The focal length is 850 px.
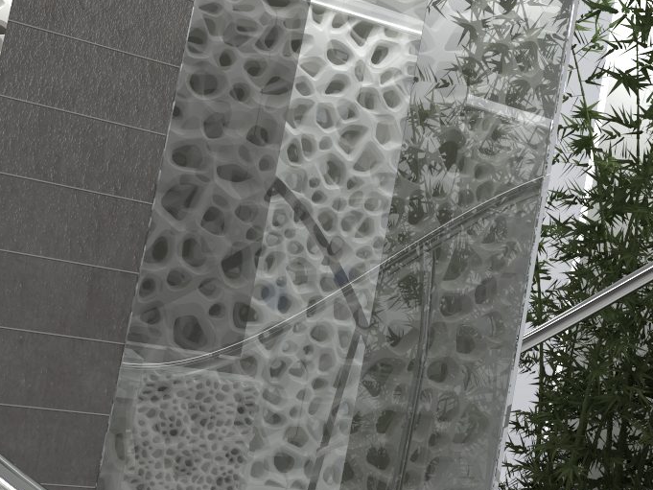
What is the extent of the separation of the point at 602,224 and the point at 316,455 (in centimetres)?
371

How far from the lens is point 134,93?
1601mm

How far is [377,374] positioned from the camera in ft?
5.94

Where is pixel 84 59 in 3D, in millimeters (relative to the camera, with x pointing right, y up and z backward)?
(-441, 338, -1566)

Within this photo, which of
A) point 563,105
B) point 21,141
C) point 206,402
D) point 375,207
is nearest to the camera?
point 21,141

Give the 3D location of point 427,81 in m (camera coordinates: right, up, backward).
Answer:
(0.22, 0.36, -1.84)

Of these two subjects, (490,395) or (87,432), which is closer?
(87,432)

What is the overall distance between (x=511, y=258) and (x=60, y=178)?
0.99 metres

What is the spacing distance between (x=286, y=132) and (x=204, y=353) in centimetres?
47

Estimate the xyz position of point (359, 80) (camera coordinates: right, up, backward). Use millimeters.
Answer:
(69, 346, -1776)

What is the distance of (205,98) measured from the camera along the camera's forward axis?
1654mm

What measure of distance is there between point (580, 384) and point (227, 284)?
11.8ft

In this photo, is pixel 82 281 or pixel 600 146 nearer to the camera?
pixel 82 281

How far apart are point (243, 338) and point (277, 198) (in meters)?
0.29

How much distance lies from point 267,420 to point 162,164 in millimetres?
548

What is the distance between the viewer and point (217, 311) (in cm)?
167

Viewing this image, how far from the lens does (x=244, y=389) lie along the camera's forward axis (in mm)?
1698

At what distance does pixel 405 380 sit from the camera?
1834 mm

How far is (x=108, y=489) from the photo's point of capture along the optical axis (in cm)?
161

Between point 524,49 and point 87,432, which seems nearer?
point 87,432

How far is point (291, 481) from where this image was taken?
1.74 metres

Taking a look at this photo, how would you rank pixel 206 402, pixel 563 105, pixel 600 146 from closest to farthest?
1. pixel 206 402
2. pixel 600 146
3. pixel 563 105

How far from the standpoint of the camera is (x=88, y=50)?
1.57 meters
